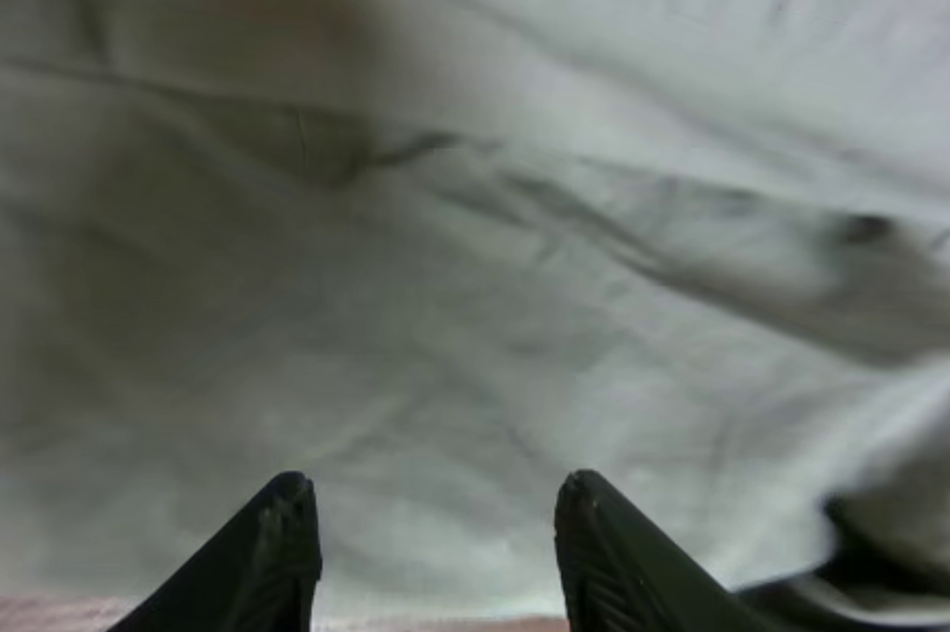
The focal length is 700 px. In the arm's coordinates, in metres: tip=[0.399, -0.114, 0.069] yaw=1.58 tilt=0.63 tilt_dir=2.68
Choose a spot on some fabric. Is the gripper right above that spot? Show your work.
Fabric: at (332, 127)
Where the gripper would land: (340, 433)
Offset right in the picture ≈ -0.002 m
Offset up in the picture ≈ 0.073 m
Picture right, in the arm's axes = (cos(yaw), sin(yaw)) = (cos(1.58), sin(1.58)) = (-0.009, 1.000)
Picture up, in the arm's axes = (-sin(yaw), cos(yaw)) = (-1.000, -0.009)
Move = offset right × picture right + offset up × picture up = -0.002 × (-0.009, 1.000) + 0.073 × (-1.000, -0.009) = (-0.073, -0.003) m
Target = tip + move = (0.399, -0.114) + (-0.073, -0.003) = (0.326, -0.117) m
Distance to move = √((-0.073)² + (-0.003)²) = 0.073 m
Lined up (within 0.02 m)? 0.073 ≥ 0.02, so no
